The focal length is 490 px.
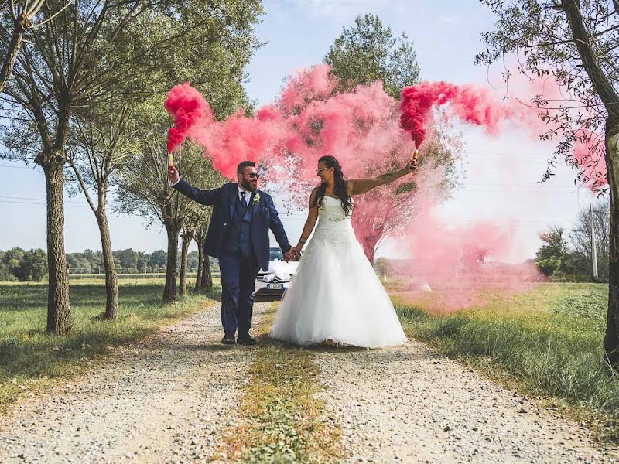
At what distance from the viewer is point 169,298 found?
17302 mm

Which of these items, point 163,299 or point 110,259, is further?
point 163,299

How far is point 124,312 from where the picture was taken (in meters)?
13.4

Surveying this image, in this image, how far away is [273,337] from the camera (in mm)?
7857

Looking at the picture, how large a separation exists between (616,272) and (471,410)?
3125mm

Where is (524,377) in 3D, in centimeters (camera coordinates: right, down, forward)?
(228, 154, 531)

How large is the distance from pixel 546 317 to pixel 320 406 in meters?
9.63

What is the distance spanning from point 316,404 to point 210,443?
1.13 meters

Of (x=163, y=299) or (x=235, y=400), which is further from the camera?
(x=163, y=299)

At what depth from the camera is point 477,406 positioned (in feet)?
14.6

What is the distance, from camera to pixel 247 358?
641 centimetres

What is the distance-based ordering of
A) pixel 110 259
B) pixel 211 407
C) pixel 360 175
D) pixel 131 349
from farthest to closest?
1. pixel 360 175
2. pixel 110 259
3. pixel 131 349
4. pixel 211 407

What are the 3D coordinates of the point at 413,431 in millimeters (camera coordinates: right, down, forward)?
(793, 1525, 3786)

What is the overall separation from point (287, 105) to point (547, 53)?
9683 millimetres

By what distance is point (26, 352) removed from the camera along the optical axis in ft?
21.7

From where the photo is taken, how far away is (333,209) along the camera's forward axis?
301 inches

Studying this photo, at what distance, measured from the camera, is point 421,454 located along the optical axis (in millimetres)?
3369

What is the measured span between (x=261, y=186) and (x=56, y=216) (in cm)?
1070

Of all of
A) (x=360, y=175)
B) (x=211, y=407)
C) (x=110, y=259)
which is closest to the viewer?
(x=211, y=407)

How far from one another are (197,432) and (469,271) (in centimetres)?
1198

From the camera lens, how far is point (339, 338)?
702 cm

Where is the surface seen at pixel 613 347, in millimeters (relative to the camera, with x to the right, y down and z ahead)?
(3700, 1406, 6091)

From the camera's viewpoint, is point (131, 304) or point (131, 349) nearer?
point (131, 349)
